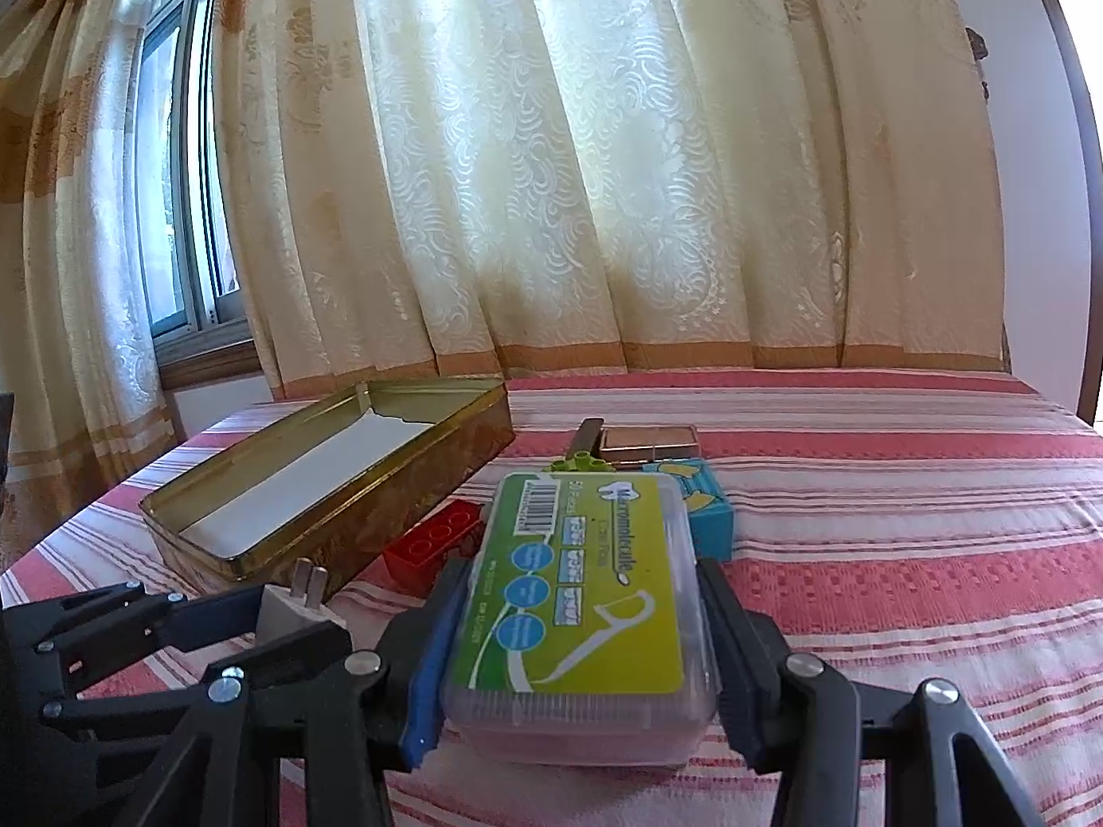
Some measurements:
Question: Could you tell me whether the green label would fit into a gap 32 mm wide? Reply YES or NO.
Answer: NO

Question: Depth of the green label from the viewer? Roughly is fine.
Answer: 96 mm

